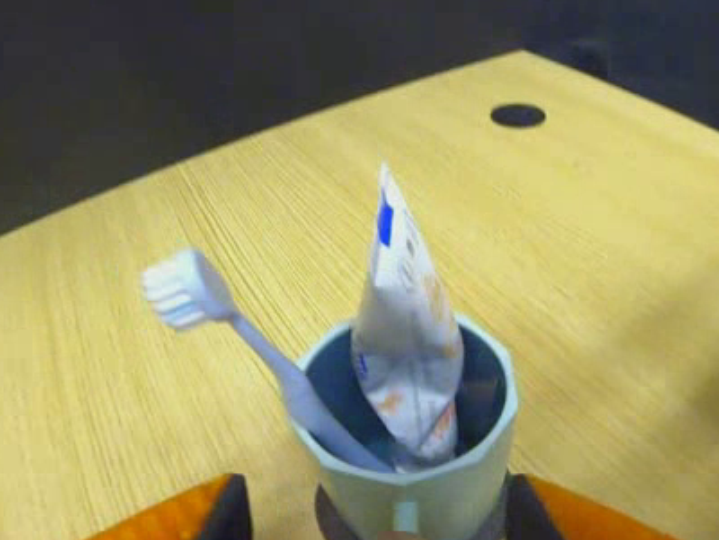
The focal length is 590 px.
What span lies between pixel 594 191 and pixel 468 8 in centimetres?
30.0

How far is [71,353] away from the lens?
1.182 feet

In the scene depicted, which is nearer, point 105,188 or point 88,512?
point 88,512

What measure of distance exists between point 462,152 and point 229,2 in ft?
0.83

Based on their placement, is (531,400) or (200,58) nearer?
(531,400)

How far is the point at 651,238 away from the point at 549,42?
41.1cm

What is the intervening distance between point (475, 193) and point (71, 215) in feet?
1.19

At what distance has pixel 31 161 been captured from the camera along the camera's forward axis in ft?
1.41

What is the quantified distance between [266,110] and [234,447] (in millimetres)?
367

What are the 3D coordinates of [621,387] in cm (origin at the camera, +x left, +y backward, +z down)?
(-14.1, -28.1, 7.5)

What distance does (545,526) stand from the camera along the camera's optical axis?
0.12 meters

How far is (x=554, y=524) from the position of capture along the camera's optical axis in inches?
4.63

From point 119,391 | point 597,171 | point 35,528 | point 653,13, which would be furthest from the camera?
point 653,13

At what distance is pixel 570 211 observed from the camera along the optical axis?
39.5 cm

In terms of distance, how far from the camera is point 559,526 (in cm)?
11.6

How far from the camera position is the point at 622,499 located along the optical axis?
0.23m

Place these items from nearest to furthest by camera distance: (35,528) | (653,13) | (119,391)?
(35,528) → (119,391) → (653,13)

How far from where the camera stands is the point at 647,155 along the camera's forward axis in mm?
435

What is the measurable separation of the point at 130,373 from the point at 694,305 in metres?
0.36

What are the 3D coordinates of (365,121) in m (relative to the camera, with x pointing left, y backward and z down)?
(-0.006, -0.532, -0.162)

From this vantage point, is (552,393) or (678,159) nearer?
(552,393)

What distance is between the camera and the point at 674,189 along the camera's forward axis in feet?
1.31

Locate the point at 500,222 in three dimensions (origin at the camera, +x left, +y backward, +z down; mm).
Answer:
(-101, -398, -38)
